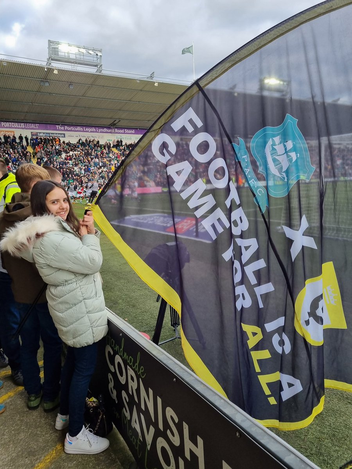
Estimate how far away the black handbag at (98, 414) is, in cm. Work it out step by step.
Edges: (88, 391), (104, 437)
Physical span ≈ 28.8 cm
Span in the image = sqrt((104 - 88)^2 + (437 - 391)^2) = 49 px
Focal length ≈ 320 px
Distance = focal length * physical span / span in the image = 320 * 28.8 / 49 = 188.1 cm
